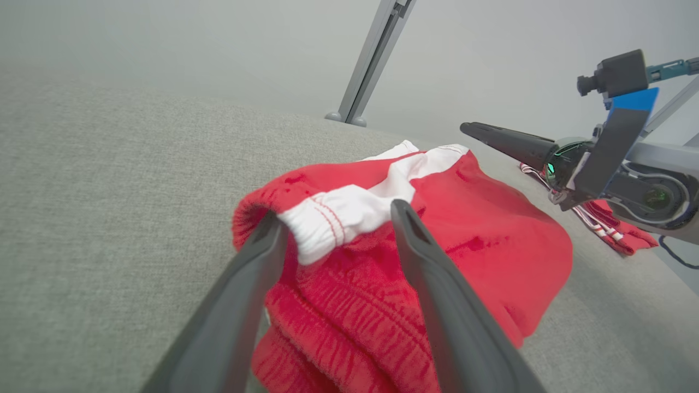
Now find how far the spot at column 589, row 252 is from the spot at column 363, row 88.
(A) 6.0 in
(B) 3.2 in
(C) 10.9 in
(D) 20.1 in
D
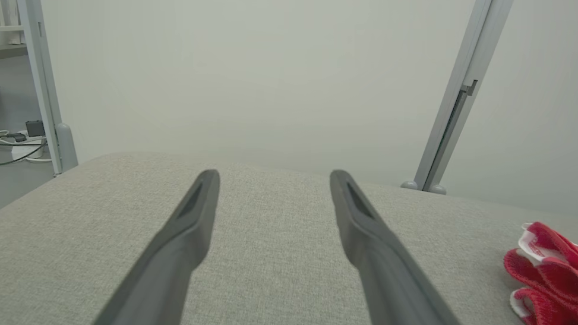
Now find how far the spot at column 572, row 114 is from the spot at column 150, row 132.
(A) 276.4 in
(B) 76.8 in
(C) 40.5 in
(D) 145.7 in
C
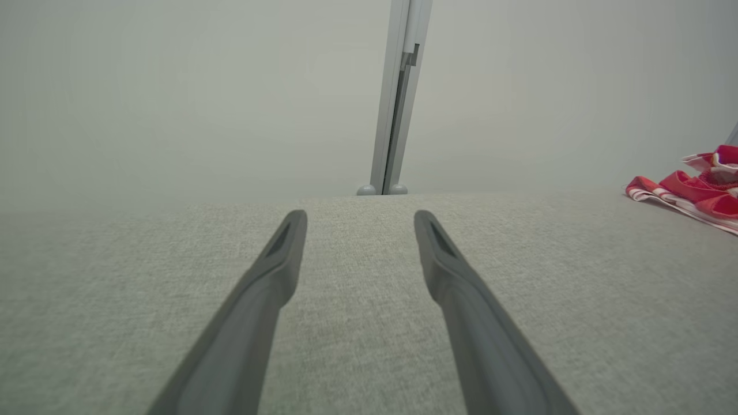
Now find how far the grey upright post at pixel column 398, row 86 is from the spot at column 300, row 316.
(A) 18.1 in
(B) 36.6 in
A
